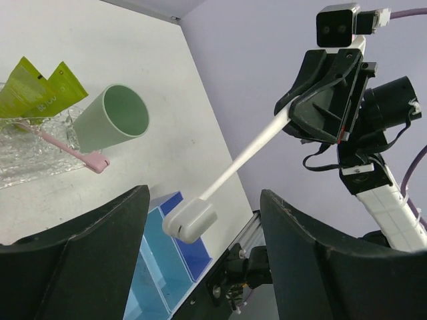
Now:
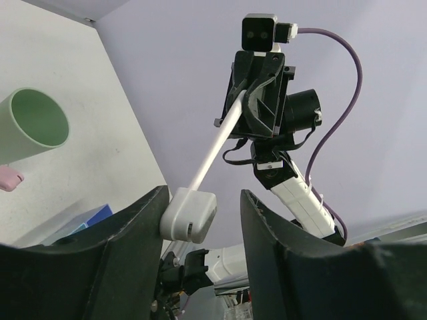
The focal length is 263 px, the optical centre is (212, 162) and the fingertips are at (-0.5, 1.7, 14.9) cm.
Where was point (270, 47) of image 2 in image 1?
[349, 41]
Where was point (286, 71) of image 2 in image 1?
[364, 68]
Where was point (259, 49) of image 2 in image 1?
[336, 44]
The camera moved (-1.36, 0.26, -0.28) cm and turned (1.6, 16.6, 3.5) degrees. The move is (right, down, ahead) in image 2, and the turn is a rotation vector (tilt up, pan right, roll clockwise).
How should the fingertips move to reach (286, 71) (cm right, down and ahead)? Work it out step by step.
In image 1: (364, 68)
Lens distortion: too large to triangulate
Depth ≈ 32.2 cm
Right of the camera ≈ 9.2 cm
Down from the camera ≈ -11.3 cm
From the fingertips = (right, down, depth) − fingertips = (9.2, -11.3, 32.2) − (-0.5, 1.7, 14.9) = (9.7, -13.0, 17.3) cm
Between the fingers? no
